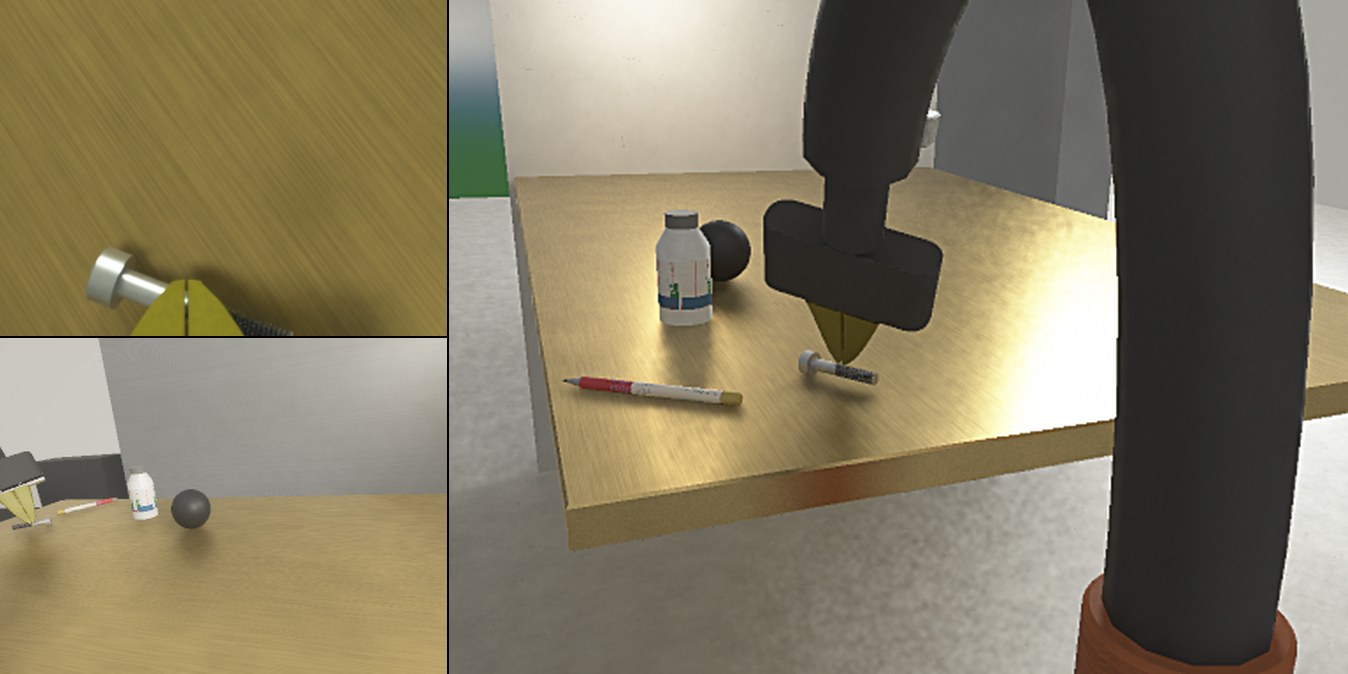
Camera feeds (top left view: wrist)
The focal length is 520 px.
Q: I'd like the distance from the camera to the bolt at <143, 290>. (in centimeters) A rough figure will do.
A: About 17 centimeters
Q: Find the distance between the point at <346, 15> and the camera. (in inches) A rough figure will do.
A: About 7 inches
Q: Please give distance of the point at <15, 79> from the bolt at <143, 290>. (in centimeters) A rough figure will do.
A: About 9 centimeters
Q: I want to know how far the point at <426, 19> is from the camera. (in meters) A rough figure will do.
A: About 0.18 meters
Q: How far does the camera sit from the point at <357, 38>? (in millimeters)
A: About 178 millimeters
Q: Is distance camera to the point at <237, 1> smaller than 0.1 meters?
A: No
